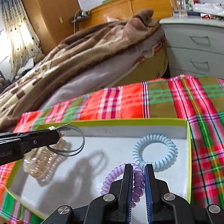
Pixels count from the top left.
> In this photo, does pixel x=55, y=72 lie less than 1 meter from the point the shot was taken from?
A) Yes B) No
A
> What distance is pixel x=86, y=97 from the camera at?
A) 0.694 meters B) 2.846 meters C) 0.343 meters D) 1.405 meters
C
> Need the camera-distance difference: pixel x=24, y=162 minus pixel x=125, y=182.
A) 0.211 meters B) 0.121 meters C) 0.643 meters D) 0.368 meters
B
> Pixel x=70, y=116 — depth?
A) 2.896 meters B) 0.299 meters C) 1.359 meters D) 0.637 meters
B
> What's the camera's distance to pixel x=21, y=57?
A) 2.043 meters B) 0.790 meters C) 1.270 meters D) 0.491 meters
A
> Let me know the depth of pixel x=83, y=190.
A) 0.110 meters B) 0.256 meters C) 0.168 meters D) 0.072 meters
C
